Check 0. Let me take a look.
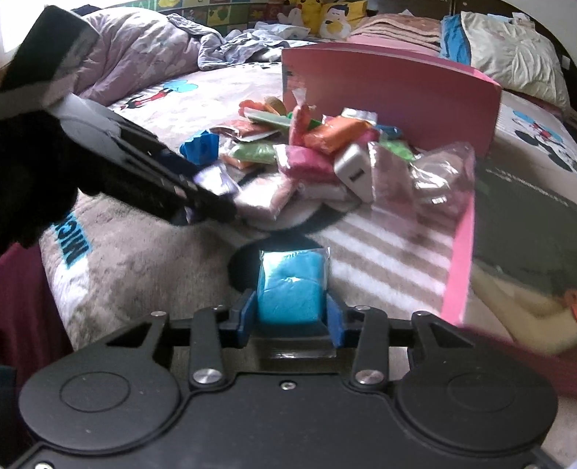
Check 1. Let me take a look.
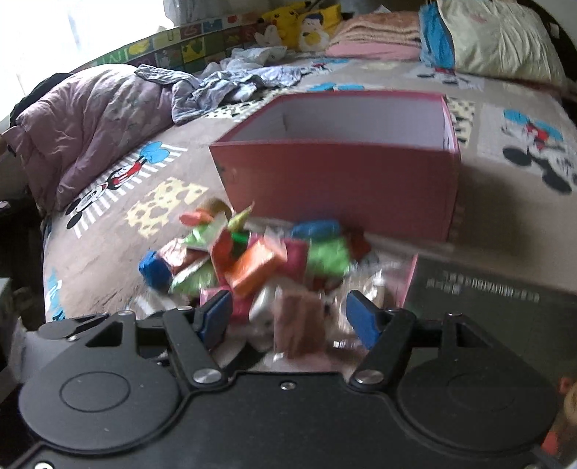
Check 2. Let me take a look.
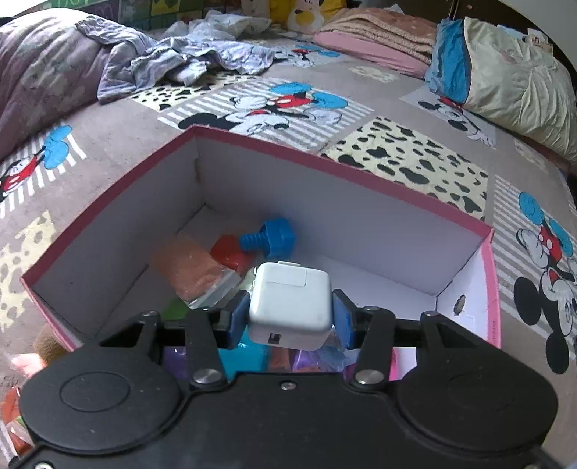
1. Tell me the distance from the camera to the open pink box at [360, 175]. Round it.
0.20 m
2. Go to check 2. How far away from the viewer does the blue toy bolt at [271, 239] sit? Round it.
0.24 m
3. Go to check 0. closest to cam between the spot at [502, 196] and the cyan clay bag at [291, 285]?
the cyan clay bag at [291, 285]
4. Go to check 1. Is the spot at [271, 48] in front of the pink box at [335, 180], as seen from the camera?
no
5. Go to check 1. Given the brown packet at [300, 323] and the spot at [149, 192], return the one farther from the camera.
the spot at [149, 192]
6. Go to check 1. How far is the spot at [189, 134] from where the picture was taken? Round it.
0.70 m
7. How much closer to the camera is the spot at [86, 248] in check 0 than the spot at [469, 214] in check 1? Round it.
0.07 m
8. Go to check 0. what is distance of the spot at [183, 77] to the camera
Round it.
0.72 m
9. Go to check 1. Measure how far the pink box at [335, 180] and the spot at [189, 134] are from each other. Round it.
0.59 m
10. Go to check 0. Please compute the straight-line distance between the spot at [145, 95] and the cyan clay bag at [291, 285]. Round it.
0.74 m
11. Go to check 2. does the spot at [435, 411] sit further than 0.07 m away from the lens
no
